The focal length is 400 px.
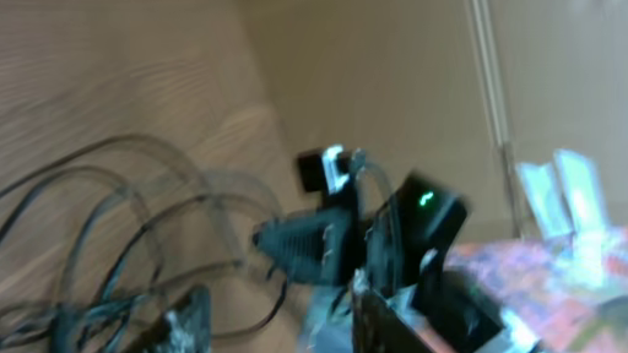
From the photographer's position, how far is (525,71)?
744 mm

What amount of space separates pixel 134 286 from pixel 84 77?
224mm

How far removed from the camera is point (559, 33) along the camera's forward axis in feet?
2.330

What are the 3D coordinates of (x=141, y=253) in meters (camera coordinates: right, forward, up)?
(-0.189, 0.427, -0.084)

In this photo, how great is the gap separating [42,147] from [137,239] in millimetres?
139

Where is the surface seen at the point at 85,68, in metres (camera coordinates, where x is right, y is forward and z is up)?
(-0.240, 0.397, 0.114)

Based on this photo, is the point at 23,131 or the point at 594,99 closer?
the point at 23,131

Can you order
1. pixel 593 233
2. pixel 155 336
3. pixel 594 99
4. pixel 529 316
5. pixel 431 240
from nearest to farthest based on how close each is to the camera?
pixel 155 336 → pixel 431 240 → pixel 594 99 → pixel 593 233 → pixel 529 316

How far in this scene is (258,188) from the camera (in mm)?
722

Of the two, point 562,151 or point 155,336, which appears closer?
point 155,336

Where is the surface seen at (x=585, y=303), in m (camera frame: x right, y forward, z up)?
(0.600, 0.926, -0.281)

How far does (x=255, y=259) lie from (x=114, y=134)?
33.2 centimetres

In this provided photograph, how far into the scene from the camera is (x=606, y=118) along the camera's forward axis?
0.752 m

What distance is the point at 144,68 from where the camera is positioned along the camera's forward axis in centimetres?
48.6

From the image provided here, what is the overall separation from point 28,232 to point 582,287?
40.71 inches

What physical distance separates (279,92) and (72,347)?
0.629 metres

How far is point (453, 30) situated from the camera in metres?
0.738

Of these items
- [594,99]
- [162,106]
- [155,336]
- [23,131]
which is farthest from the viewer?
[594,99]

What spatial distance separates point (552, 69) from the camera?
2.413ft

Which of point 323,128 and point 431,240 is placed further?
point 323,128

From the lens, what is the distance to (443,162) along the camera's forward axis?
33.23 inches

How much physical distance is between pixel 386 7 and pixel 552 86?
0.334 metres

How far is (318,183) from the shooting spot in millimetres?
378
